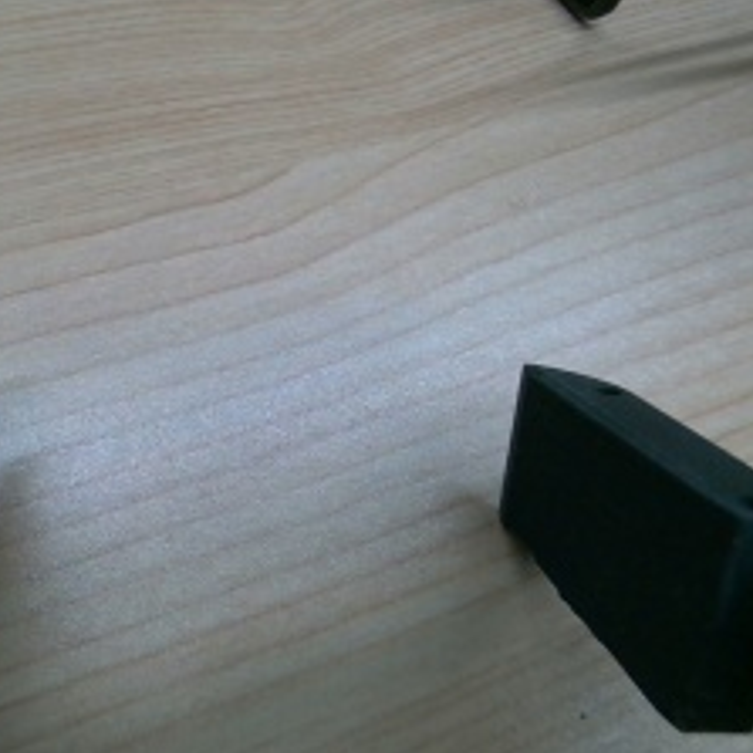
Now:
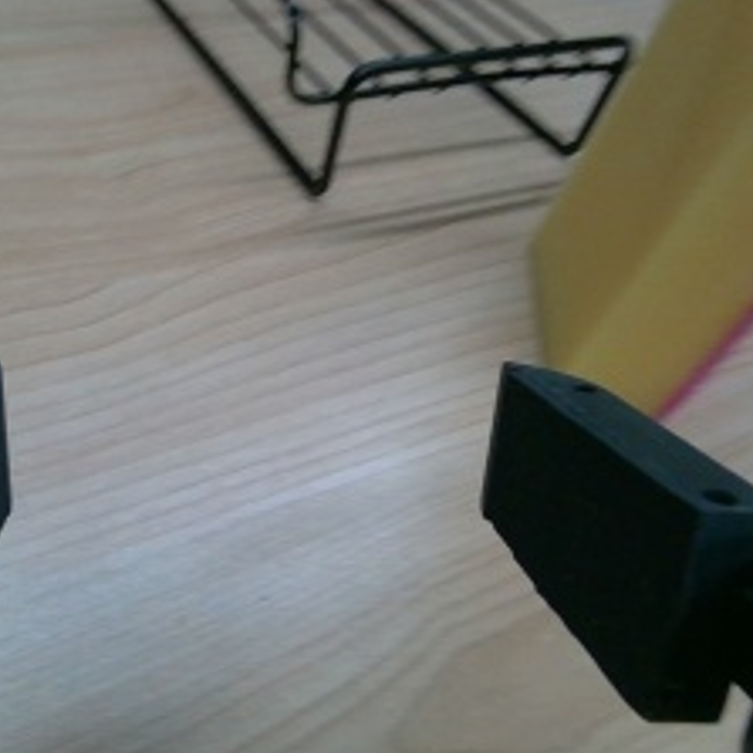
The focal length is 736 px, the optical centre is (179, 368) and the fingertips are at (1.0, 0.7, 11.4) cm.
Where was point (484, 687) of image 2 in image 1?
out of view
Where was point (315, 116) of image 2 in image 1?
out of view
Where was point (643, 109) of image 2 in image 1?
out of view
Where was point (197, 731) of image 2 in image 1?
out of view
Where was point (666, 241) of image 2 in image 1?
out of view
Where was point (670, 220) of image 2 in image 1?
out of view
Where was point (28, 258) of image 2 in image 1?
[168, 128]
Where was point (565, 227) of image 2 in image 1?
out of view
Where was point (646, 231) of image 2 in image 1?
out of view
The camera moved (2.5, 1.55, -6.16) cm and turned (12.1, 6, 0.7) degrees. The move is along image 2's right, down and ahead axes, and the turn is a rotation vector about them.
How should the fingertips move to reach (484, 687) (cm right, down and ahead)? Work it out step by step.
In image 1: out of view, so can't triangulate
Depth ~ 13.9 cm
Right of the camera = (x - centre x) * depth / focal length = (484 - 179) * 13.9 / 736 = 5.8 cm
Down from the camera = (y - centre y) * depth / focal length = (687 - 368) * 13.9 / 736 = 6.0 cm
Offset = (right, down, depth) - fingertips = (5.8, 6.0, 13.9) - (1.0, 0.7, 11.4) = (4.8, 5.3, 2.5) cm
Between the fingers? no
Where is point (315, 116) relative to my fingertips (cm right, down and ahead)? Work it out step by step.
In image 1: out of view, so can't triangulate
Depth ~ 27.4 cm
Right of the camera = (x - centre x) * depth / focal length = (315 - 179) * 27.4 / 736 = 5.1 cm
Down from the camera = (y - centre y) * depth / focal length = (116 - 368) * 27.4 / 736 = -9.4 cm
Offset = (right, down, depth) - fingertips = (5.1, -9.4, 27.4) - (1.0, 0.7, 11.4) = (4.1, -10.1, 16.0) cm
Between the fingers? no
